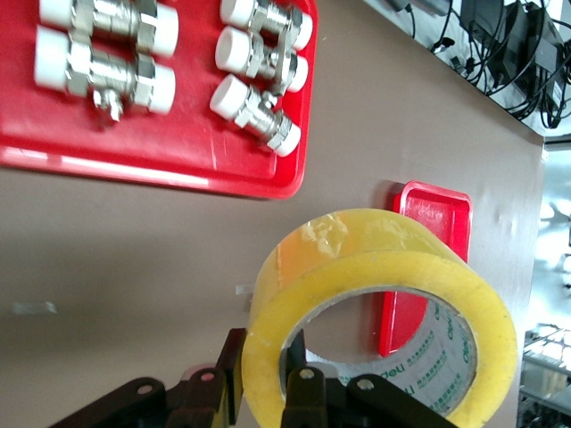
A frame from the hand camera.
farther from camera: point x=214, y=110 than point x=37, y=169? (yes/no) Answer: Yes.
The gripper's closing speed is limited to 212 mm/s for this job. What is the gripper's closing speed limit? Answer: 212 mm/s
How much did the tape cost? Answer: I can't tell its price from the photo.
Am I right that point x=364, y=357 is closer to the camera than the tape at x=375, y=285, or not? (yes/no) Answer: No.
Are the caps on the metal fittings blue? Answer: No, they're white.
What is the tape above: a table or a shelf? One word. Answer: Table
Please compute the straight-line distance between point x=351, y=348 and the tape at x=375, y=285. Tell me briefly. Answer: I get 487 mm.
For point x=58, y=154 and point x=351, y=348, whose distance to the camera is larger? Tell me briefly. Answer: Point x=351, y=348, it's more distant.
